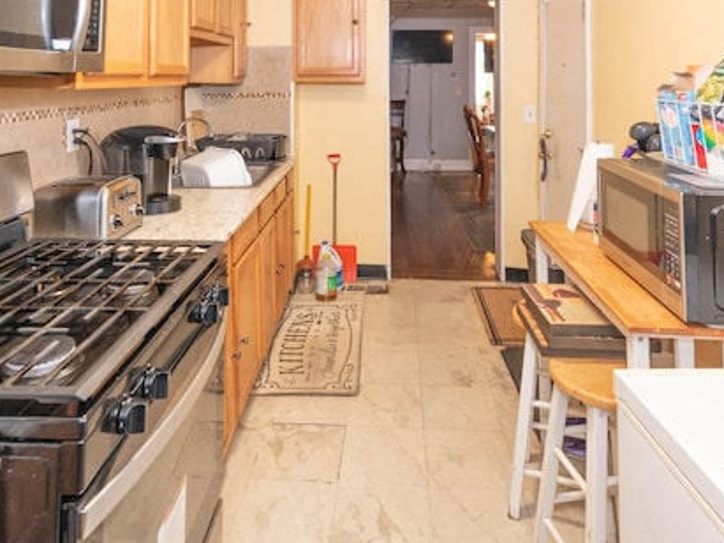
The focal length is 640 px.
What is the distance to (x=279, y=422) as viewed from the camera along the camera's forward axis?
2621 mm

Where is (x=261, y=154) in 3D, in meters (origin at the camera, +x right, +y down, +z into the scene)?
(-0.58, -0.68, 3.67)

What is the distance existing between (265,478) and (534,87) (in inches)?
125

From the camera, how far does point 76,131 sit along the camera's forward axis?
92.2 inches

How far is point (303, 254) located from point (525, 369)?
8.90 ft

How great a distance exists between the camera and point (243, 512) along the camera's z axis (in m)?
2.06

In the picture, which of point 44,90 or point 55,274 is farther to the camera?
point 44,90

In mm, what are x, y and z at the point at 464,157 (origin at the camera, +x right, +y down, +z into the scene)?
(1643, -1843, 10309)

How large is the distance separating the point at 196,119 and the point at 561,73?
7.31ft

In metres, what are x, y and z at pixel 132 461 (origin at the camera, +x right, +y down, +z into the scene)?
(-0.37, 0.30, 1.05)

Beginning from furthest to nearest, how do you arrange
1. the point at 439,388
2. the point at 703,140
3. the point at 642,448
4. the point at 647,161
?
the point at 439,388
the point at 647,161
the point at 703,140
the point at 642,448

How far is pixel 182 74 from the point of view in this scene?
8.67 feet

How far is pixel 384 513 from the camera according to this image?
207 centimetres

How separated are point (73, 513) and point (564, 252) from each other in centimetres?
148

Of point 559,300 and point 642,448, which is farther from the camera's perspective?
point 559,300

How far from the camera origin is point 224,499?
6.98ft

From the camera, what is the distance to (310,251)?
4529mm

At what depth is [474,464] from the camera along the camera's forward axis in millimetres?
2350

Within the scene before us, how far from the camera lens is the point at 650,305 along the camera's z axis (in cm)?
145

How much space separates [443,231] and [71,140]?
168 inches

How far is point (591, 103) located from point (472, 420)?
5.82ft

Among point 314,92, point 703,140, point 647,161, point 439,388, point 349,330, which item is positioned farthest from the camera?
point 314,92

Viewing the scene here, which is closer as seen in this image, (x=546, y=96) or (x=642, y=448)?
(x=642, y=448)
